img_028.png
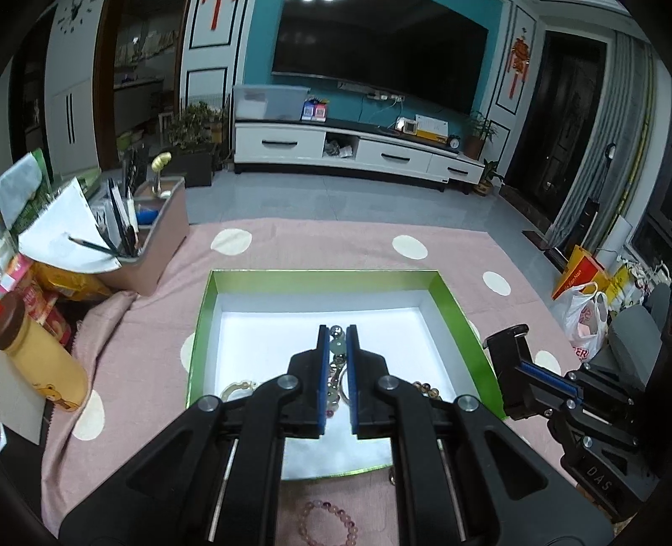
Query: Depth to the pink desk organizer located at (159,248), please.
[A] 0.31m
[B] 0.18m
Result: [A] 0.31m
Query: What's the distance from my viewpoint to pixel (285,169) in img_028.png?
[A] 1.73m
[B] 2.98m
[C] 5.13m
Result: [A] 1.73m
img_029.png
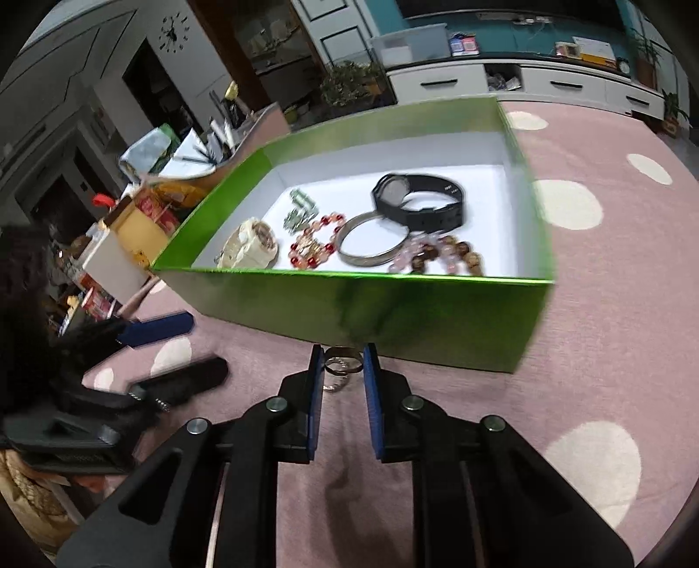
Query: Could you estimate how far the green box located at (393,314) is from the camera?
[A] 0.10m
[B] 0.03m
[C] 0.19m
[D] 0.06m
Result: [A] 0.10m
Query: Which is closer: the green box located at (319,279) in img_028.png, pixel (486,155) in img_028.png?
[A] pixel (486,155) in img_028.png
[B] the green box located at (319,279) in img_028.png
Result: [B] the green box located at (319,279) in img_028.png
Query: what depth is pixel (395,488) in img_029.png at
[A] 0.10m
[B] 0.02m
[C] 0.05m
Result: [A] 0.10m
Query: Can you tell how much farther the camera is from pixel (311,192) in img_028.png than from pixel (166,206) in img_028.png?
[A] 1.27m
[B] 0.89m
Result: [A] 1.27m
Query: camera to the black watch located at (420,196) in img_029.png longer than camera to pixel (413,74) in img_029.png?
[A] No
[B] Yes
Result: [A] No
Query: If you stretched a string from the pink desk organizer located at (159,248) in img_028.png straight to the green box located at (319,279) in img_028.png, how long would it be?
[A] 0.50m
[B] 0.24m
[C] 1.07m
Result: [B] 0.24m
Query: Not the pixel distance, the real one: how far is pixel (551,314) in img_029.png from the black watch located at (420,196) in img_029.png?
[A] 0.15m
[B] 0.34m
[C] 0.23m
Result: [A] 0.15m
